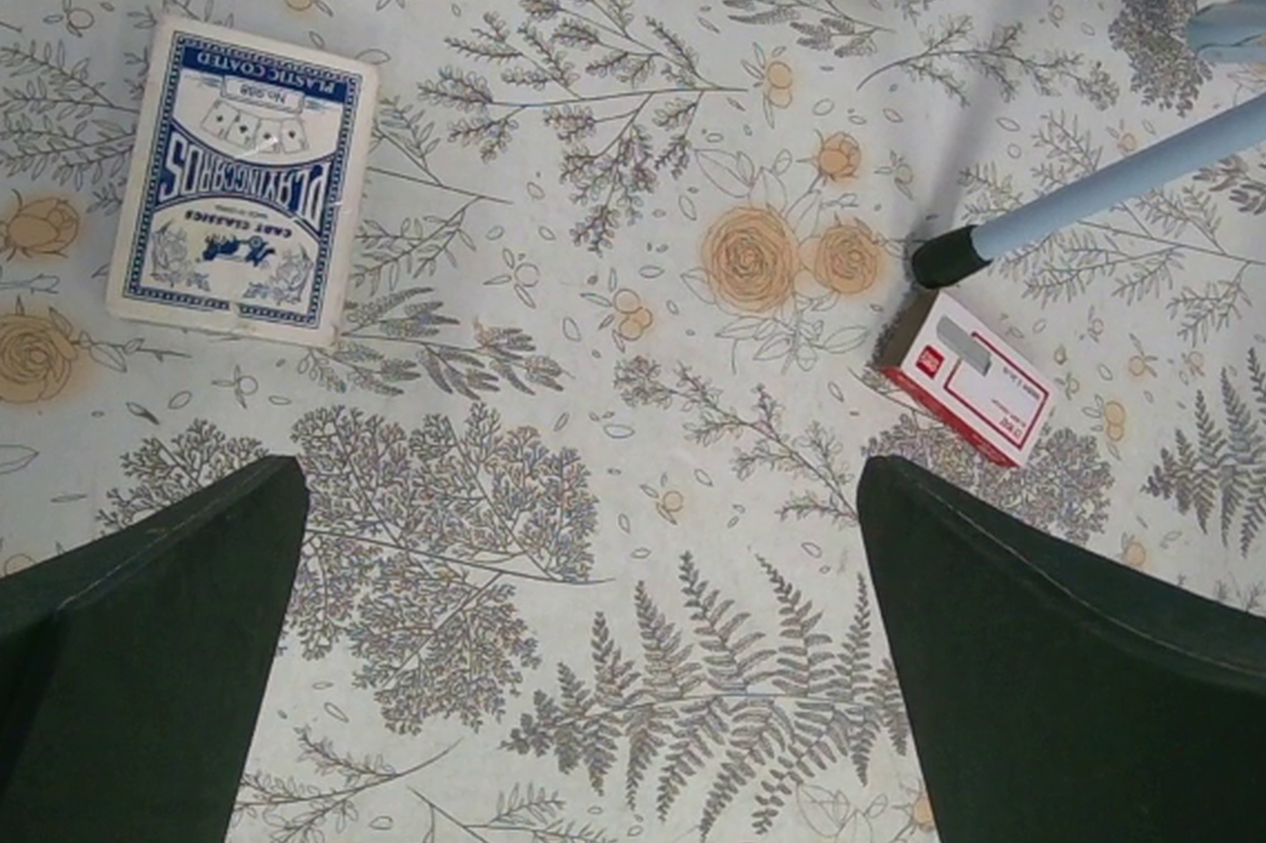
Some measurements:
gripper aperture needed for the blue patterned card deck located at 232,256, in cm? 6.4cm.
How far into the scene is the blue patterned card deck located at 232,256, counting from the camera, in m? 0.281m.
